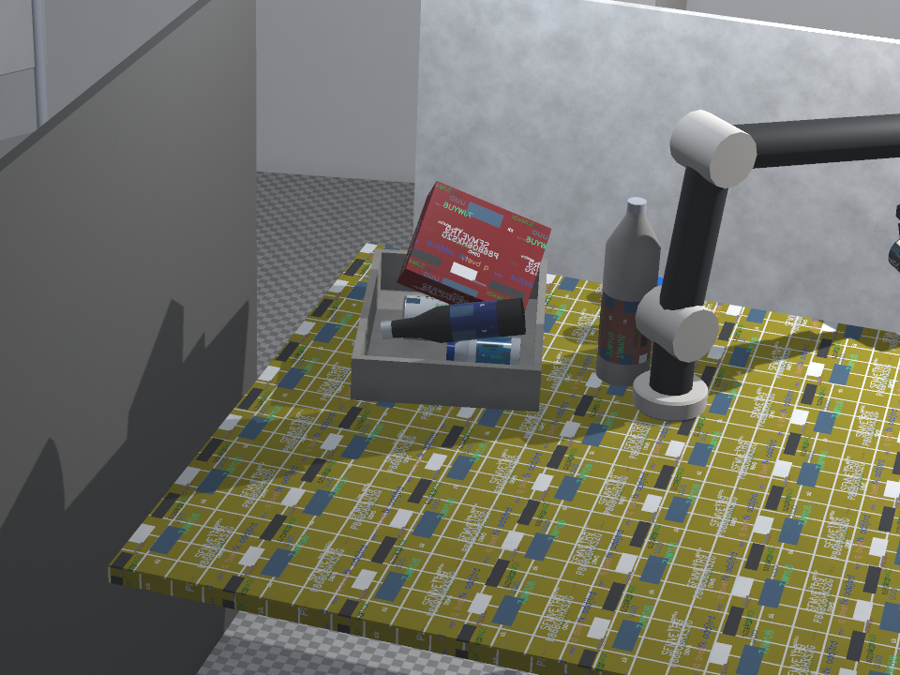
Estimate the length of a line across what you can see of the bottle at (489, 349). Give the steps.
Actual size ≈ 11.8 cm
Endpoints: (447, 347), (519, 351)
Apparent size = √((519 − 447)² + (351 − 347)²) = 72 px
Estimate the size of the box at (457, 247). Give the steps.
Actual size ≈ 21.1 cm
Endpoints: (415, 232), (535, 275)
Apparent size = √((535 − 415)² + (275 − 232)²) = 127 px
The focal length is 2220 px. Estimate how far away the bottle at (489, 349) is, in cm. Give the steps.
Distance = focal length × actual size ÷ apparent size = 2220 × 11.8 ÷ 72 = 363.8 cm
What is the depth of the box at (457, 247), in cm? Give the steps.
Distance = focal length × actual size ÷ apparent size = 2220 × 21.1 ÷ 127 = 368.8 cm
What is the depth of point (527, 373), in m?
3.487
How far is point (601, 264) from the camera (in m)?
4.288
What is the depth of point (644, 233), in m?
3.497
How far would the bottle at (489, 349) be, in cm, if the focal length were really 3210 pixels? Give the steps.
Distance = focal length × actual size ÷ apparent size = 3210 × 11.8 ÷ 72 = 526.1 cm
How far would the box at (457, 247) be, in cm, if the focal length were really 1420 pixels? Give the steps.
Distance = focal length × actual size ÷ apparent size = 1420 × 21.1 ÷ 127 = 235.9 cm
